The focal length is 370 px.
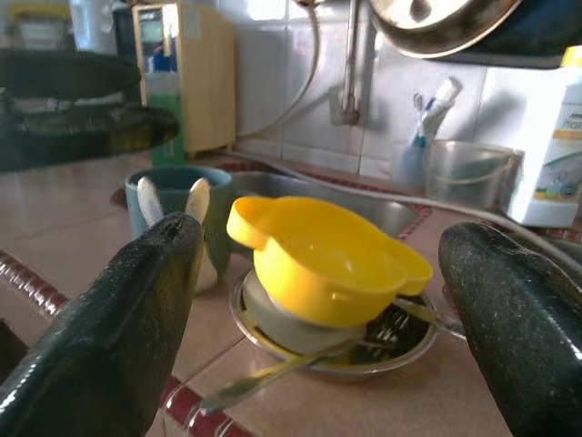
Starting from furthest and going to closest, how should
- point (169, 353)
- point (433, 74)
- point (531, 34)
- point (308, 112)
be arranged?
point (308, 112) > point (433, 74) > point (531, 34) > point (169, 353)

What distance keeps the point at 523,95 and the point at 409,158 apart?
0.594ft

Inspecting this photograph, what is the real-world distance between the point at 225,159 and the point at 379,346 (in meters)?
0.598

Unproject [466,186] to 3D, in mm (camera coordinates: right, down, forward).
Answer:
(240, -36, 503)

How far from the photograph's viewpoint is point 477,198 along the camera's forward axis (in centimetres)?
50.7

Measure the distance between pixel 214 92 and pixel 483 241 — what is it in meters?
0.737

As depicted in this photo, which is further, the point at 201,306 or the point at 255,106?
the point at 255,106

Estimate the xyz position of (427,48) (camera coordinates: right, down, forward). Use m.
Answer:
(0.205, -0.247, 0.554)

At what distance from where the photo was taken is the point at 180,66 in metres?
0.666

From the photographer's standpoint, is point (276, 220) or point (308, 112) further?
point (308, 112)

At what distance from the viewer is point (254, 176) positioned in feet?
2.418

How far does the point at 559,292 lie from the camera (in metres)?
0.062

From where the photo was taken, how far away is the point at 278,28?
0.735m

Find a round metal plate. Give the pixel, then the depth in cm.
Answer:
(401, 346), 22.5 cm

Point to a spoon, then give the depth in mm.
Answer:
(263, 379), 168 mm

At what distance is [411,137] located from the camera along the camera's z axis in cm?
58.1

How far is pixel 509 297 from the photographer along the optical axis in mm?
69

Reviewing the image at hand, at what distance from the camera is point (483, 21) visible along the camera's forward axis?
0.491 m

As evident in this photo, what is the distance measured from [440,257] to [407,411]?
14.7 cm
